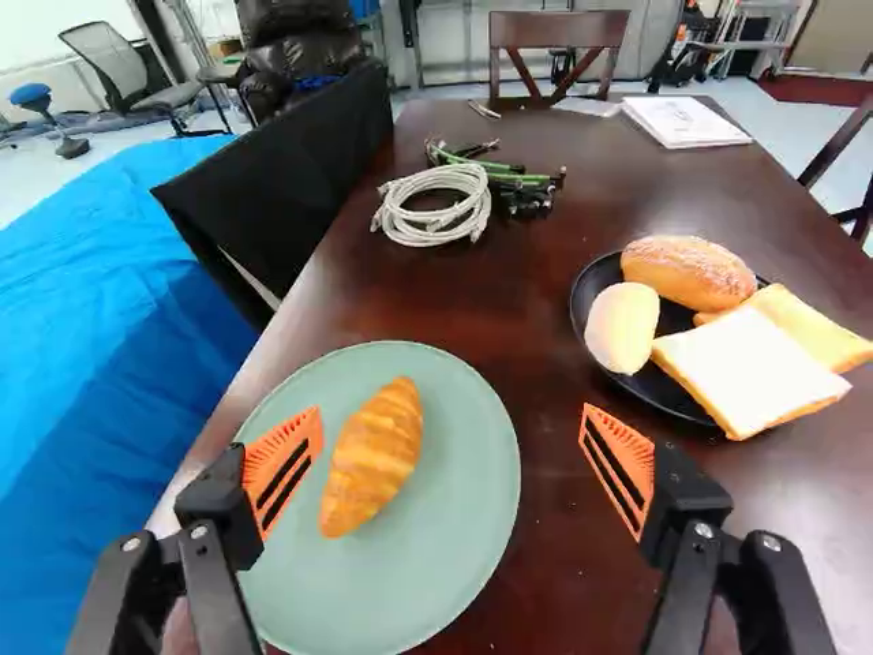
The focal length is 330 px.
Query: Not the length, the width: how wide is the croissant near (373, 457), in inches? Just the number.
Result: 2.7
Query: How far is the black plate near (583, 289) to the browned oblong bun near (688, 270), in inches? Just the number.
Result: 4.2
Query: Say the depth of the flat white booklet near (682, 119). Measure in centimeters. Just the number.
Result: 71.0
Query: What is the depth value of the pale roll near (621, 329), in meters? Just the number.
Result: 0.310
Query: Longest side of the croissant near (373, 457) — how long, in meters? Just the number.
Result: 0.131
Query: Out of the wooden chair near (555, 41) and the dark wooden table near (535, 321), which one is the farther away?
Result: wooden chair
